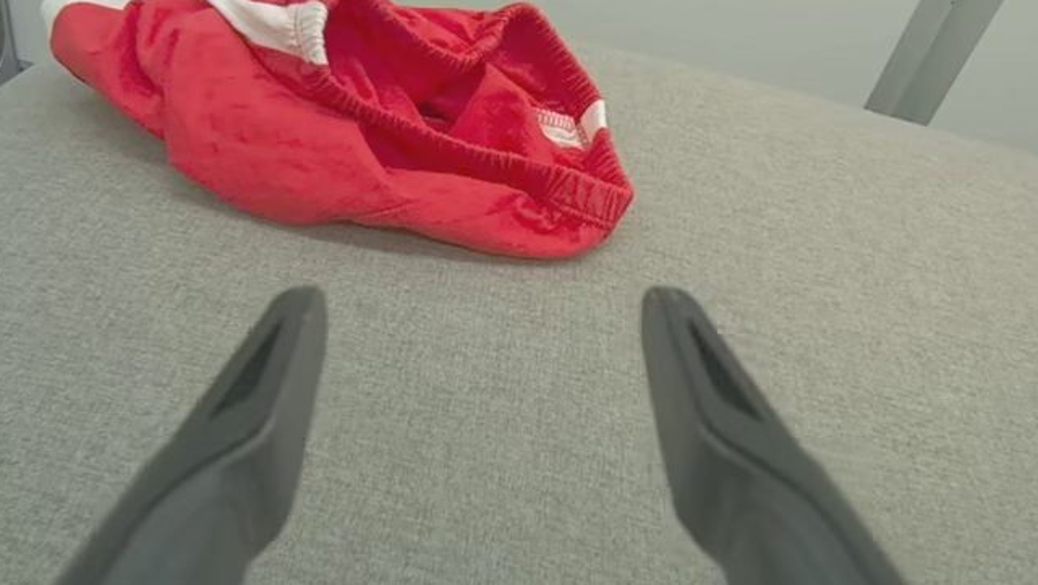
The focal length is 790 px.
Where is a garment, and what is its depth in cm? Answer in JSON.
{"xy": [339, 106], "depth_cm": 30.9}
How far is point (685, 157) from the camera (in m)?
0.399
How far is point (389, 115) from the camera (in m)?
0.305
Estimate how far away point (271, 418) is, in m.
0.083
